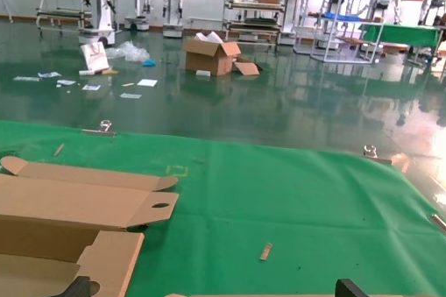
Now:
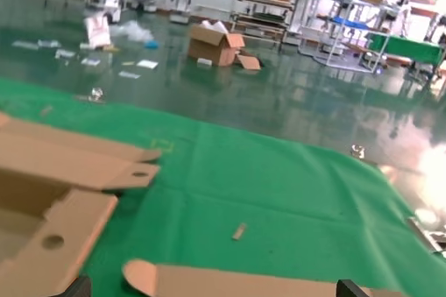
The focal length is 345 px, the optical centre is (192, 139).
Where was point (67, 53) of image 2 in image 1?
[67, 81]
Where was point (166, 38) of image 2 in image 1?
[163, 55]
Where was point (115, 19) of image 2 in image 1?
[110, 42]
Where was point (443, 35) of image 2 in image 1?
[437, 17]
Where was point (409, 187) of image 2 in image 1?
[424, 174]
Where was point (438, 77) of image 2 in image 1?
[438, 59]
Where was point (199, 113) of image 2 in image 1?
[204, 125]
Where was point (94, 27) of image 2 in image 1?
[91, 53]
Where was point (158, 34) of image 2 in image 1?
[153, 51]
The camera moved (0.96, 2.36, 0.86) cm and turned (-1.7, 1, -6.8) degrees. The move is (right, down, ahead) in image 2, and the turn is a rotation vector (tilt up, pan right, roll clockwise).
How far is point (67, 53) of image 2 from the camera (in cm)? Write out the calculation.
In image 1: (67, 81)
Lens distortion: small
With the camera's turn undone = (67, 81) rotated by (1.7, -1, 6.8) degrees = (68, 55)
Shift in y = 55 - 53 = 2 px, too small to triangulate
Estimated depth ≈ 346.7 cm
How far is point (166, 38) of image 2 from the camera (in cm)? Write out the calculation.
In image 1: (163, 55)
Lens distortion: small
With the camera's turn undone = (163, 55) rotated by (1.7, -1, 6.8) degrees = (168, 41)
Shift in y = 41 - 38 = 3 px, too small to triangulate
Estimated depth ≈ 476.8 cm
